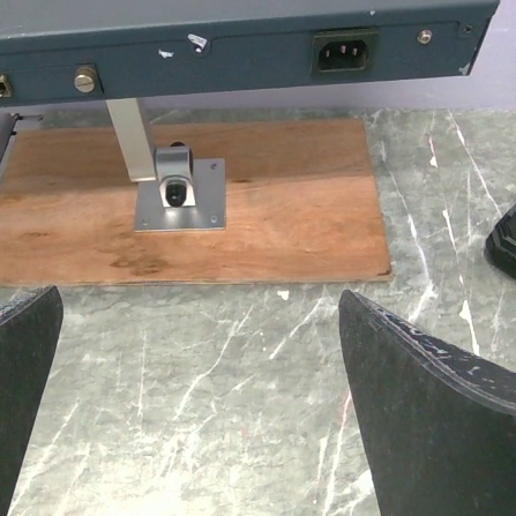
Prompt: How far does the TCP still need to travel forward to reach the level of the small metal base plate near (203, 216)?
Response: about 288 mm

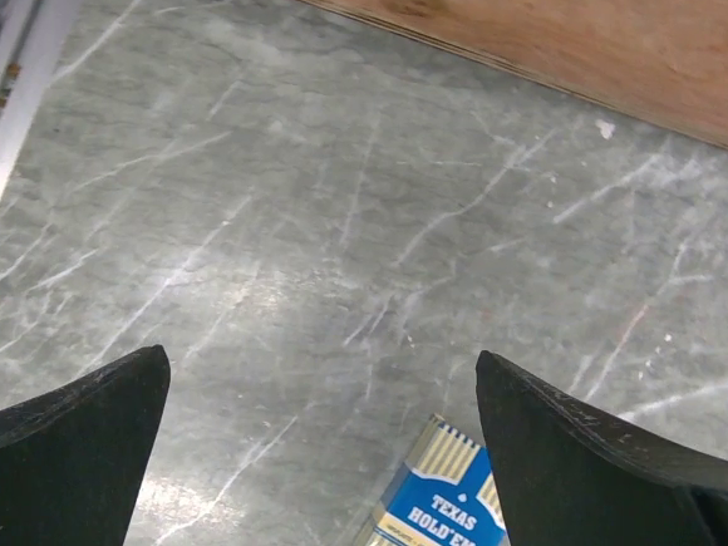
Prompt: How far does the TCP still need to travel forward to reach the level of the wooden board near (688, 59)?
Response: about 246 mm

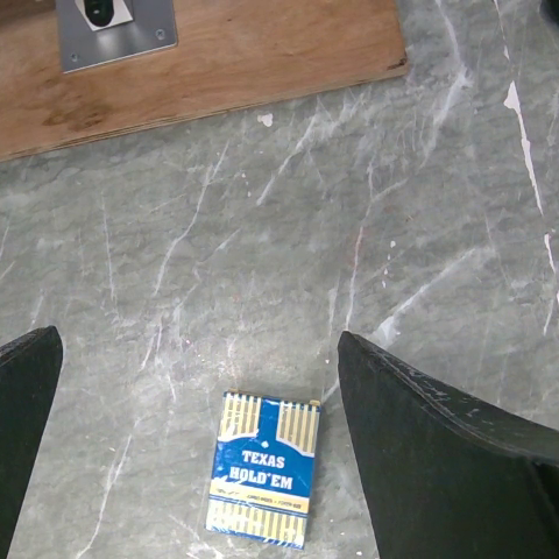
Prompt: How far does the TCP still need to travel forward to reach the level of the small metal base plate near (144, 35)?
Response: about 333 mm

